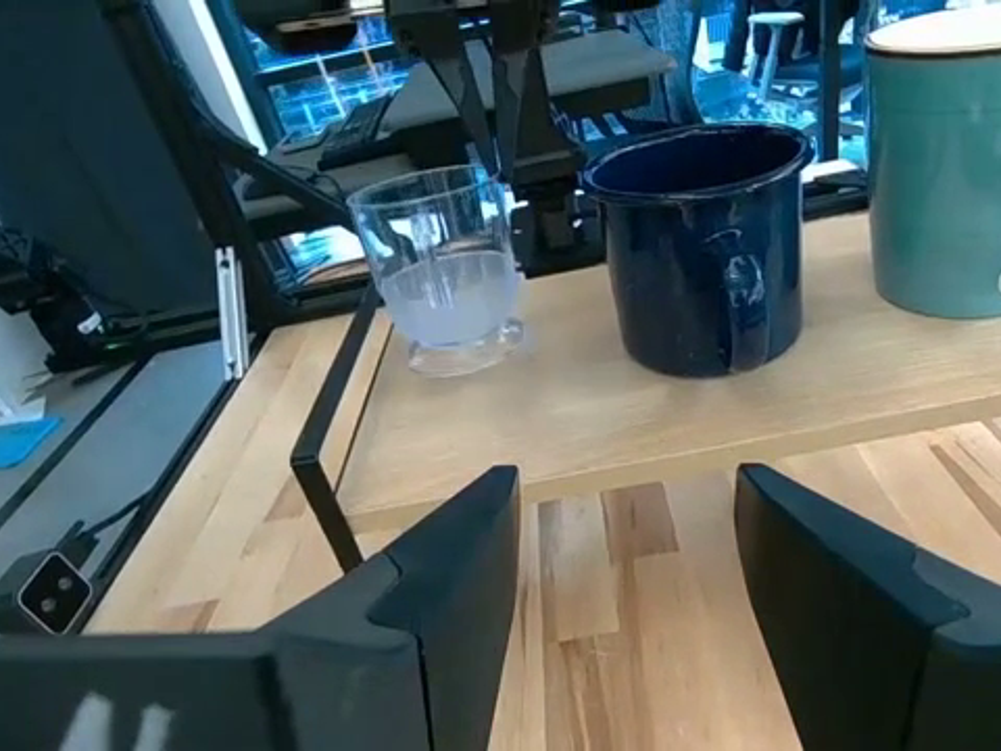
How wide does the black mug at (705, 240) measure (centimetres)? about 8 cm
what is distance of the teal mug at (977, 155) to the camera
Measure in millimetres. about 267 mm
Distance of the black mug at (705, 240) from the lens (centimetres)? about 27 cm
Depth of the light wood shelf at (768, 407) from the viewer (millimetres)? about 286 mm
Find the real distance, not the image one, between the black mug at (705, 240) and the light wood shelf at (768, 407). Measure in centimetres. about 8 cm
